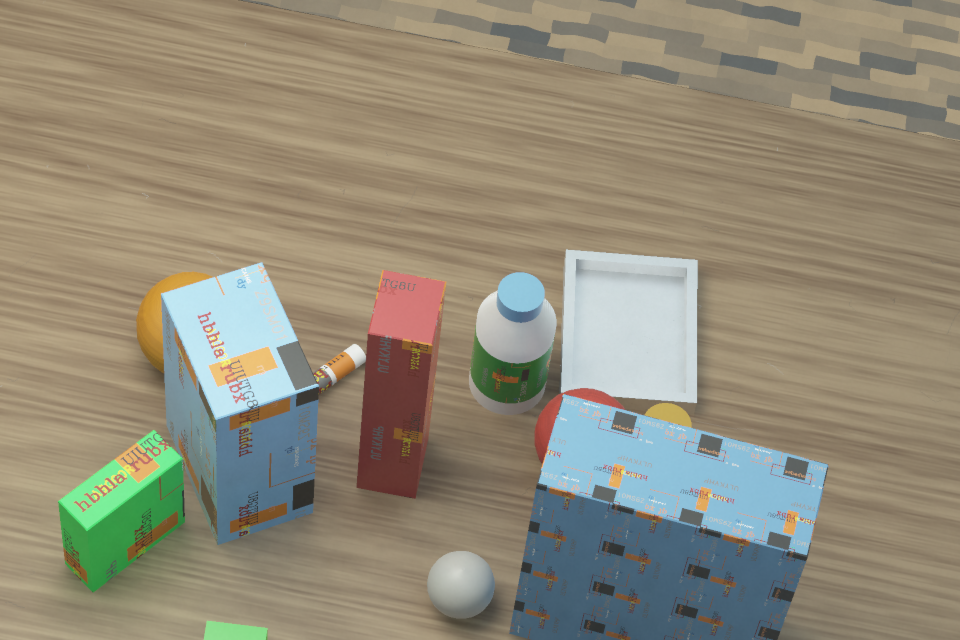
How much distance separates the camera from the ball at (461, 584)? I need it in m. No need to be exact.
=> 1.7 metres
What's the distance from my viewpoint to the box at (399, 382)? I need it in m. No need to be exact.
=> 1.7 metres
How far from the camera would you say the bottle at (512, 346) is? I need it in m. No need to be exact.
=> 1.8 metres
Depth estimate for the point at (758, 211), please. I need it in m. No need to be exact.
=> 2.0 metres
Camera distance of the battery at (339, 367)? I need it in m. No need to be exact.
=> 1.9 metres
